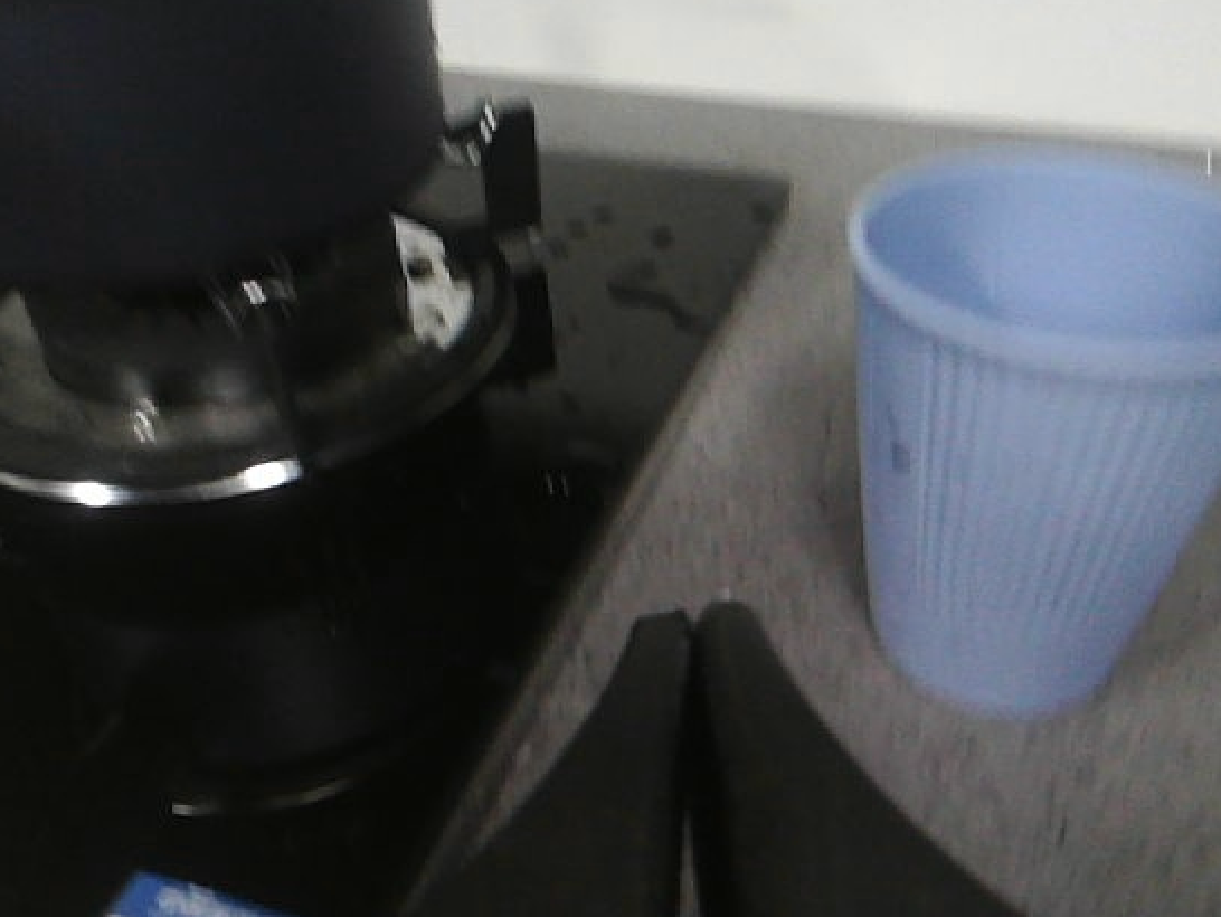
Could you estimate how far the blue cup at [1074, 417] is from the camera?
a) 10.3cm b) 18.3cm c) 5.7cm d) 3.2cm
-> b
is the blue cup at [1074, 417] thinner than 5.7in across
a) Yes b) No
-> a
